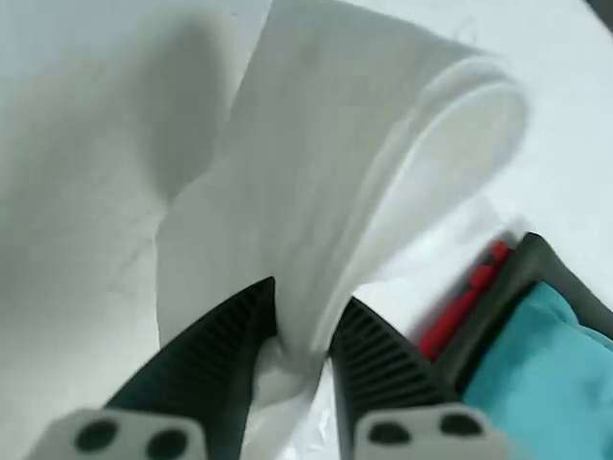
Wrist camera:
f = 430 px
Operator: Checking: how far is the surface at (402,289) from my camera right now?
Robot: about 27.8 cm
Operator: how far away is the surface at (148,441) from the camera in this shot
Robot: about 7.2 cm
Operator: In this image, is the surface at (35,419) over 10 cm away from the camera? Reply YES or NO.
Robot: YES
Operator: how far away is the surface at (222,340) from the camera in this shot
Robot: about 10.4 cm
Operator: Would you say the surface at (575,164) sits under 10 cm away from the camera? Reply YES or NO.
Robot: NO
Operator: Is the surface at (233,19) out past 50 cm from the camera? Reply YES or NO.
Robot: NO
